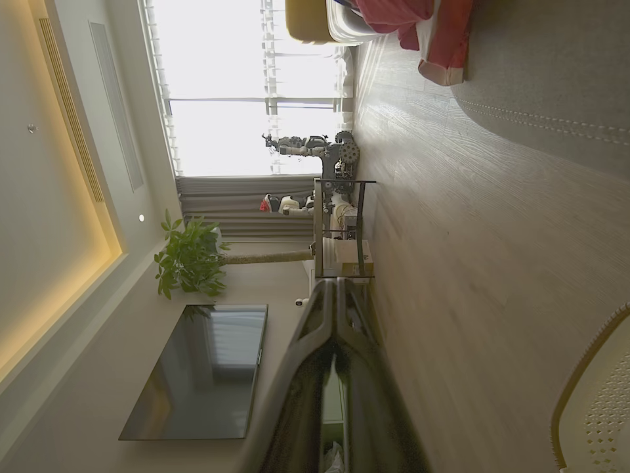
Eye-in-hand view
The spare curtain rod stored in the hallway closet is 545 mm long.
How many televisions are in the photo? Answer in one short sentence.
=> There is one television.
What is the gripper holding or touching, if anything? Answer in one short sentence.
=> The gripper does not appear to be holding anything.
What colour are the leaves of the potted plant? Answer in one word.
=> Green
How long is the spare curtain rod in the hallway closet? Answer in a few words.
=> 545 mm
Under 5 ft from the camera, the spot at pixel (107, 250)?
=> No.
